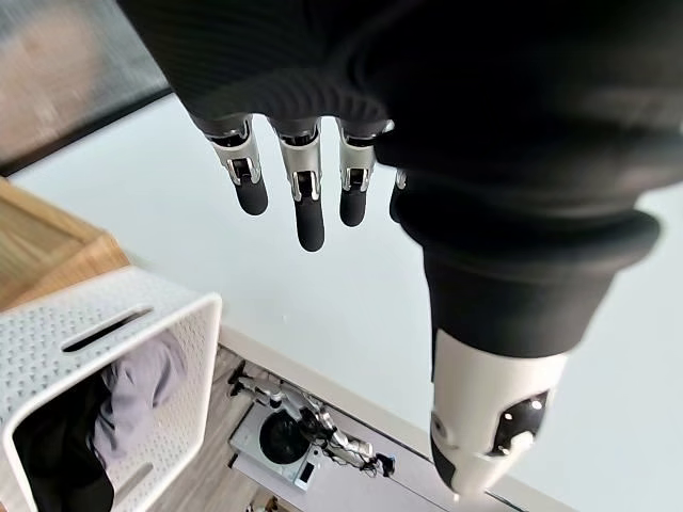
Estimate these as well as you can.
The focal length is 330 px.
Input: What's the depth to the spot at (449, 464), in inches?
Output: 4.4 in.
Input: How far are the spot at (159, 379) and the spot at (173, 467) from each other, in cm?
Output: 15.0 cm.
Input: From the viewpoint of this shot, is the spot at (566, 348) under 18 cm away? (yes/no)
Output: Yes.
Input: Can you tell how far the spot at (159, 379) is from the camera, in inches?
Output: 14.5 in.
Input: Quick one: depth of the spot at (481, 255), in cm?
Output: 6.5 cm.
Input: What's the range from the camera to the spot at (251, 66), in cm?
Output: 6.8 cm.
